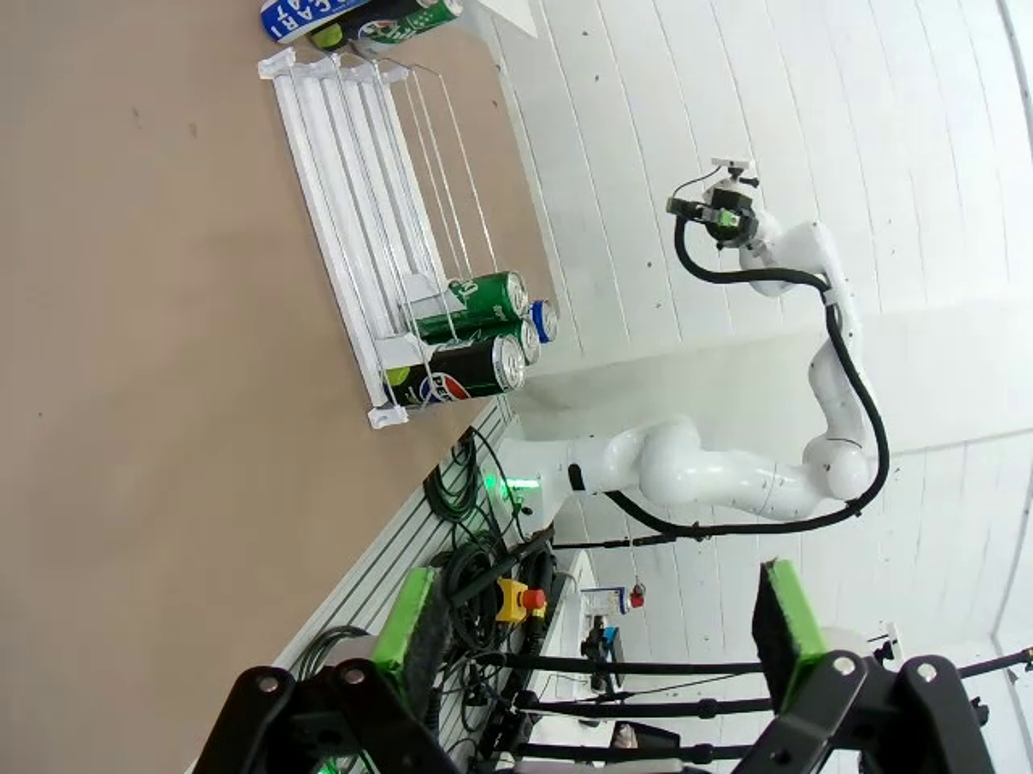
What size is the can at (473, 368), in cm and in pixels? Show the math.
Actual size ≈ 13.6 cm
Opposite edges: (388, 383), (523, 360)
Size in the image = √((523 − 388)² + (383 − 360)²) = 137 px
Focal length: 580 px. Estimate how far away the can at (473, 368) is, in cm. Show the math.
Distance from the camera = focal length × actual size / size in the image = 580 × 13.6 / 137 = 57.6 cm
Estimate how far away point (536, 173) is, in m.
1.979
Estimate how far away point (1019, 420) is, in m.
1.645
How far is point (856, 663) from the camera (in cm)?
8.5
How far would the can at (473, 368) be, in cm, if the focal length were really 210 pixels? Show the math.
Distance from the camera = focal length × actual size / size in the image = 210 × 13.6 / 137 = 20.8 cm
